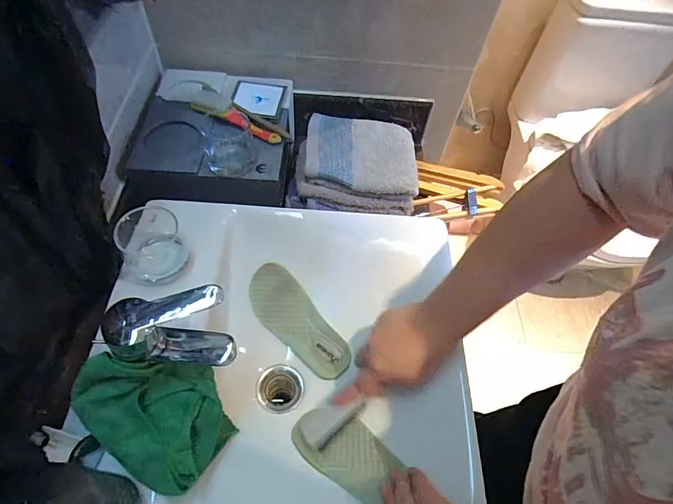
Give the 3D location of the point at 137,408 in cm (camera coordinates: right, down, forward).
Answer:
(-19.8, 15.6, 40.2)

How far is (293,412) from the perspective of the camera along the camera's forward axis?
0.53m

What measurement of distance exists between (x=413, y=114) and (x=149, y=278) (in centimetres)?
56.7

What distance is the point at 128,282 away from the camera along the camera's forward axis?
507 mm

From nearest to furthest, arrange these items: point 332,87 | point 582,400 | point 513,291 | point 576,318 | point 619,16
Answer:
point 582,400, point 513,291, point 332,87, point 619,16, point 576,318

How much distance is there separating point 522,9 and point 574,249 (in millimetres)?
1180

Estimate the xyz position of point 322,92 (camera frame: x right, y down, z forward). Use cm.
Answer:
(-2.7, -30.6, 77.8)

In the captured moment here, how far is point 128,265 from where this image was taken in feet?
1.67

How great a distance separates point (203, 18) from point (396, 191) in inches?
18.37

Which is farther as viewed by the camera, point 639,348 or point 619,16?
point 619,16

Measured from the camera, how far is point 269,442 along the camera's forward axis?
503 mm

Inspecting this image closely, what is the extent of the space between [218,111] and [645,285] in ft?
2.03

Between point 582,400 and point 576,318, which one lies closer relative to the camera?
point 582,400

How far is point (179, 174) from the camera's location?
612mm

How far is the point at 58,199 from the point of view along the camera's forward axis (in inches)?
16.14

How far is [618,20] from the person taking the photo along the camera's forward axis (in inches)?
43.87

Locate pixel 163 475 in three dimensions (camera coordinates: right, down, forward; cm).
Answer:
(-16.7, 21.6, 39.1)

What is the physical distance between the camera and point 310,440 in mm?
486

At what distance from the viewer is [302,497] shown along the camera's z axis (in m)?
0.47

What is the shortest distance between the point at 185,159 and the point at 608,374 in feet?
1.92

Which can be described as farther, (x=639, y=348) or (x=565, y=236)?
(x=565, y=236)

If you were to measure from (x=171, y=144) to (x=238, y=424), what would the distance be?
1.461ft

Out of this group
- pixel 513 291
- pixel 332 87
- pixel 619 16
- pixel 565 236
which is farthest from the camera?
pixel 619 16
